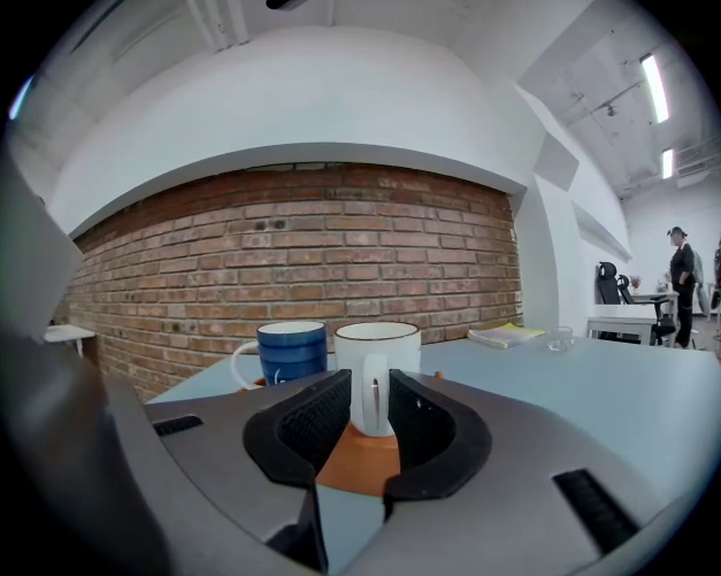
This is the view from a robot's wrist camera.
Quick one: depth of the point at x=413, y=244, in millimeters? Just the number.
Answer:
604
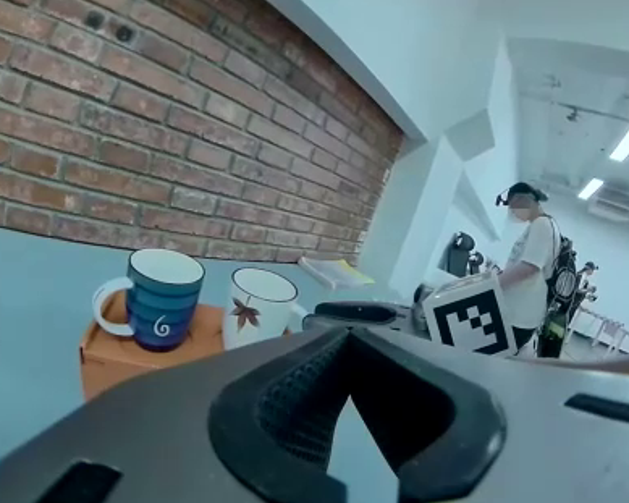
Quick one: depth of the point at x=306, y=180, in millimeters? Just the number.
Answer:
769
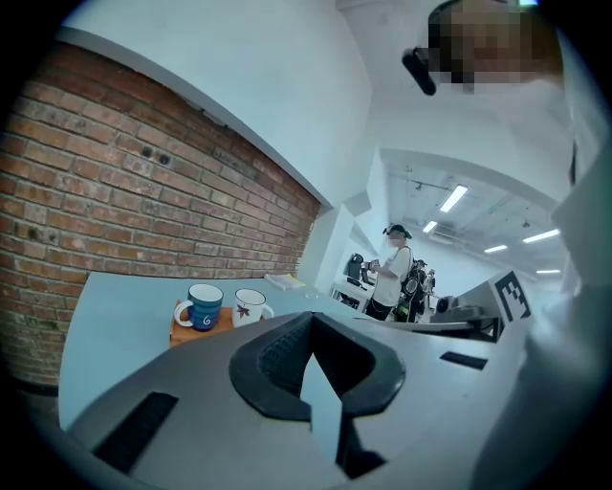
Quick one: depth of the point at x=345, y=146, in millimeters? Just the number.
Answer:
1018
